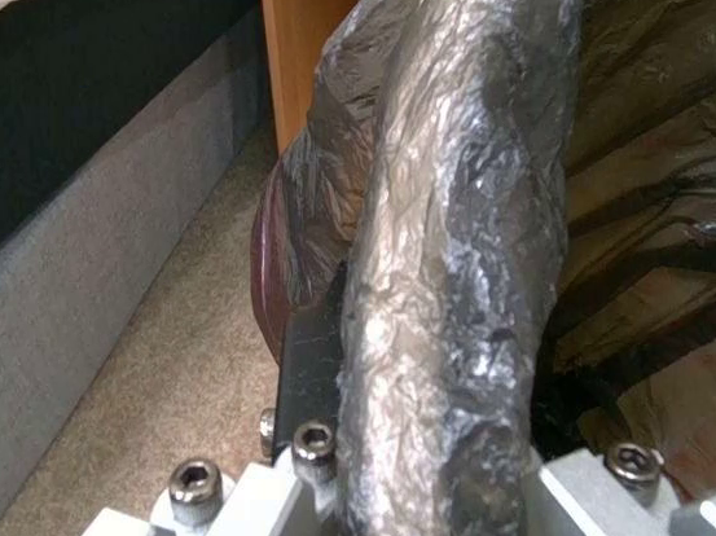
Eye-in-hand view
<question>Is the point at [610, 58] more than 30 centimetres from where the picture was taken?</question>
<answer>no</answer>
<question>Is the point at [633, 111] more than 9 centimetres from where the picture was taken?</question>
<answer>yes</answer>
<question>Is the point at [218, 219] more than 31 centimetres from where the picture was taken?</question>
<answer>yes</answer>
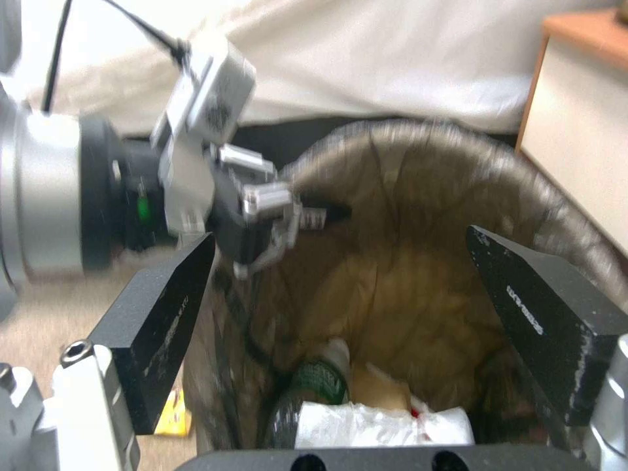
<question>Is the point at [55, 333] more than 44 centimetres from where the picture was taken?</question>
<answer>yes</answer>
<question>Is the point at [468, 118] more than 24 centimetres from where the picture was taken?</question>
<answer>yes</answer>
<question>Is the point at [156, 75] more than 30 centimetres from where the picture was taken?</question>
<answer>yes</answer>
